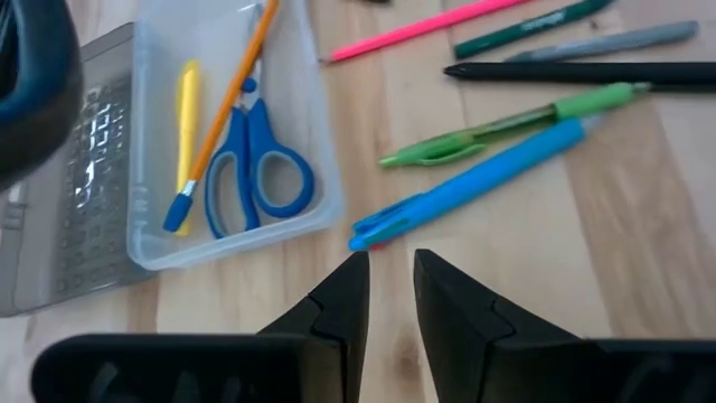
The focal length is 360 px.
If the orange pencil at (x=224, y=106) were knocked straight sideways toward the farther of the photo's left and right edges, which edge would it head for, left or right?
Right
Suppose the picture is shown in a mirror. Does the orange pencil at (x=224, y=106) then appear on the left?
No
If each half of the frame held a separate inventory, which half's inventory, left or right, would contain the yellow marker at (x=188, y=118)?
Left
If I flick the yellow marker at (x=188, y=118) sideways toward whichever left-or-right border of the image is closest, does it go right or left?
Left
